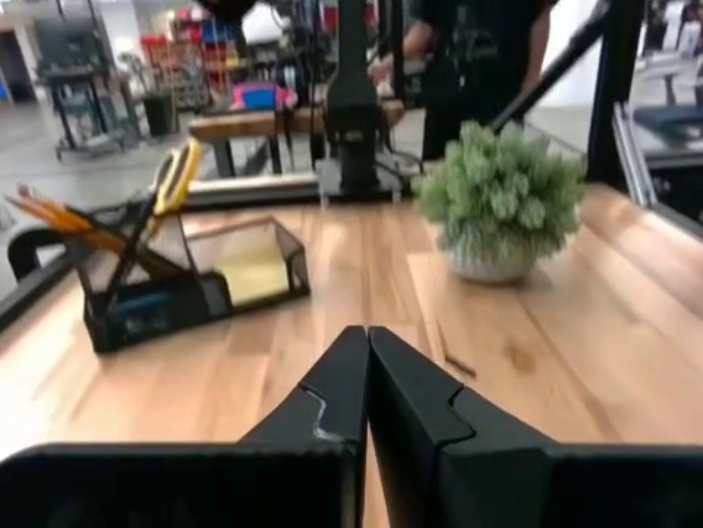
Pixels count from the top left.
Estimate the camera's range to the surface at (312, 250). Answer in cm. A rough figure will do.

Approx. 58 cm

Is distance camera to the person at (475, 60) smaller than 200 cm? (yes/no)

Yes

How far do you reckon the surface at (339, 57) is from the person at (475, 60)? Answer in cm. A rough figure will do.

Approx. 101 cm

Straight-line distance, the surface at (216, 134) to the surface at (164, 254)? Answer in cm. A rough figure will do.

Approx. 137 cm

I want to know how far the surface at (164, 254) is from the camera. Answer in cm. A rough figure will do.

Approx. 46 cm

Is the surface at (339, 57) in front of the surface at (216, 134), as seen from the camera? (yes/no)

Yes

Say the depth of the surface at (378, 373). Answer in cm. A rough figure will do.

Approx. 9 cm

